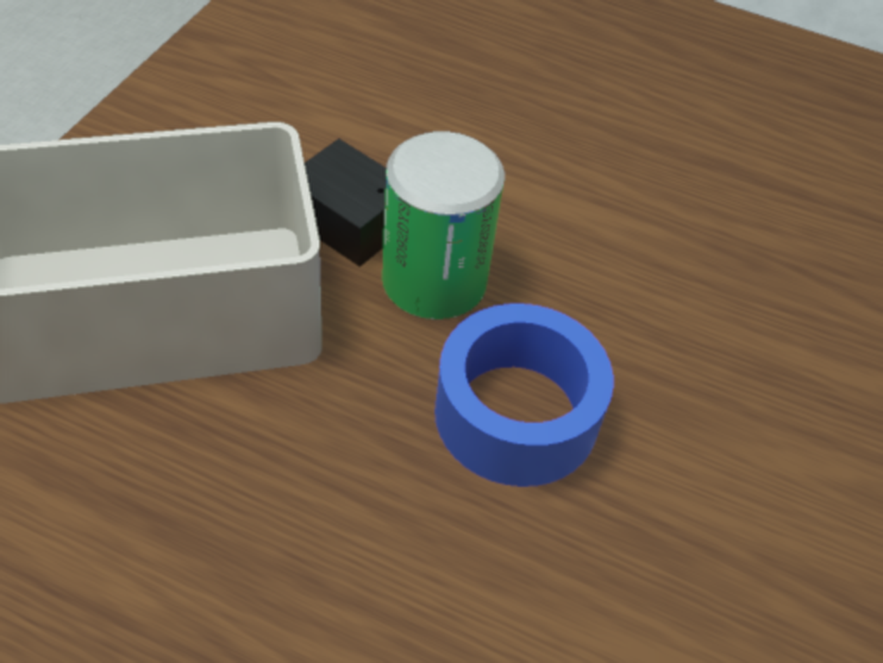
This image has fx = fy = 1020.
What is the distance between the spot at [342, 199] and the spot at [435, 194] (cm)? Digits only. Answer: 11.2
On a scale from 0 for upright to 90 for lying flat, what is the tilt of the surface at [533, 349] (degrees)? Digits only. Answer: 0
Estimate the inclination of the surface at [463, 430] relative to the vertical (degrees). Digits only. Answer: 1
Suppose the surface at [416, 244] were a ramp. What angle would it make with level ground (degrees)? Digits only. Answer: 90
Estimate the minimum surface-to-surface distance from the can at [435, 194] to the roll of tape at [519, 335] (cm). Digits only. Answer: 3.2
